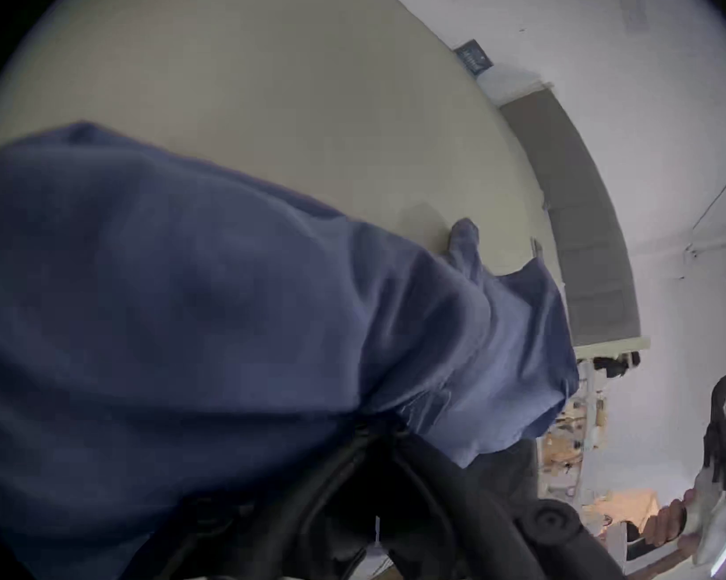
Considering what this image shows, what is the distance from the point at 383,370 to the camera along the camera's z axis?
0.366 ft

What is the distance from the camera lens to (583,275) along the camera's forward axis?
0.614 metres

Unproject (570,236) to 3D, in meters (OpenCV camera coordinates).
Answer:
(0.703, -0.199, 0.654)

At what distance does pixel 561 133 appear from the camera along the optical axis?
67.1 cm

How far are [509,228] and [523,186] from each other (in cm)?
36.2

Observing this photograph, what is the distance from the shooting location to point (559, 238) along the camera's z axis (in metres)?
0.682

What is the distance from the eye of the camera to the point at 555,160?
69.3cm

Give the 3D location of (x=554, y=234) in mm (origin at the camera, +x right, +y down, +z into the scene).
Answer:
(661, -208, 696)

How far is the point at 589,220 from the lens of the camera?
60.4 cm

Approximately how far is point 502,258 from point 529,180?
628 mm

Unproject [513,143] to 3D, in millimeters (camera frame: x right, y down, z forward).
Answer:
(515, -532, 688)

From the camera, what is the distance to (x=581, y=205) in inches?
24.67

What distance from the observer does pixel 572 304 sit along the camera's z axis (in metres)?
0.634

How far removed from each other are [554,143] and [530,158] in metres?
0.132

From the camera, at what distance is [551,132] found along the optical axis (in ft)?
2.298

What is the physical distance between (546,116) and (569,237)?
1.909ft
